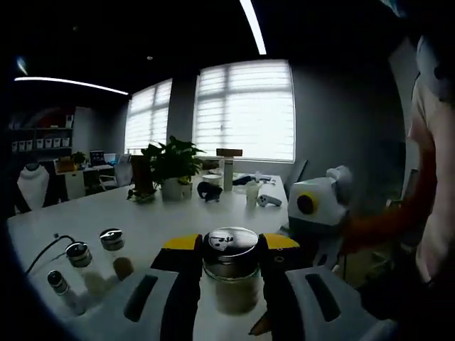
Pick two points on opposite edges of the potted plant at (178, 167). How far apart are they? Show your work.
Physical span ≈ 32.5 cm
Endpoints: (168, 142), (189, 194)
Span in the image = √((189 - 168)² + (194 - 142)²) = 56 px
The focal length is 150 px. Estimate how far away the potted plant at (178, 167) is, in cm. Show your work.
Distance from the camera = focal length · physical span / span in the image = 150 · 32.5 / 56 = 87.1 cm
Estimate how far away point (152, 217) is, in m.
0.547
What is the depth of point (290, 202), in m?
0.170
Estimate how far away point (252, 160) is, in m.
2.264
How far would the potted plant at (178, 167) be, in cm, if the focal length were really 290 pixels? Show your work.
Distance from the camera = focal length · physical span / span in the image = 290 · 32.5 / 56 = 168.3 cm
